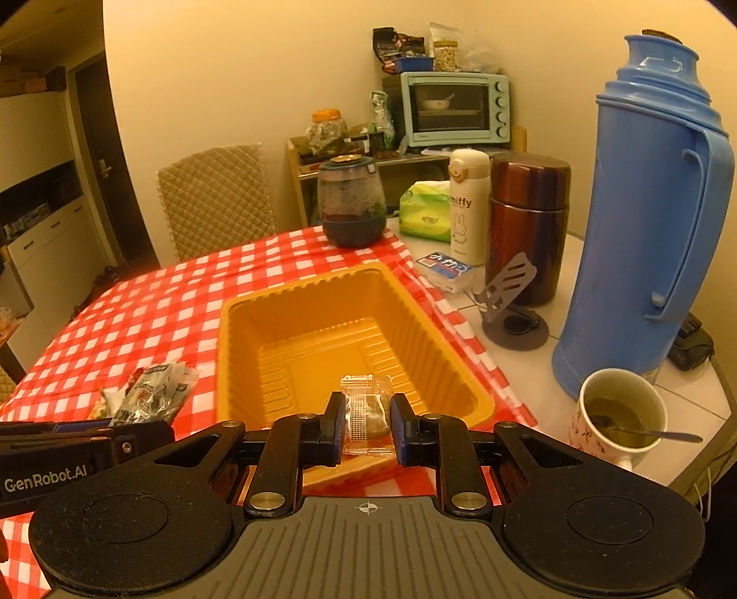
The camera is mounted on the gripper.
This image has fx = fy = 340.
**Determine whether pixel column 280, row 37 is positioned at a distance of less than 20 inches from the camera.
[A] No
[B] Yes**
[A] No

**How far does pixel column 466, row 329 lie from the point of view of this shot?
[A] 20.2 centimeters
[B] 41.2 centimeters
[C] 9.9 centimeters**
[B] 41.2 centimeters

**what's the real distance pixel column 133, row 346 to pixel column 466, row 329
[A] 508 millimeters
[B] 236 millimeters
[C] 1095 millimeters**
[A] 508 millimeters

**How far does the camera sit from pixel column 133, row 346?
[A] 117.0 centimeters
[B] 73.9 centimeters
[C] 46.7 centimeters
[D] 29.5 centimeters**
[C] 46.7 centimeters

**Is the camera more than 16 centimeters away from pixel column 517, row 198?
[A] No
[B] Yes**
[B] Yes

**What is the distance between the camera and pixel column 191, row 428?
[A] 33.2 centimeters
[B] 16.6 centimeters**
[A] 33.2 centimeters

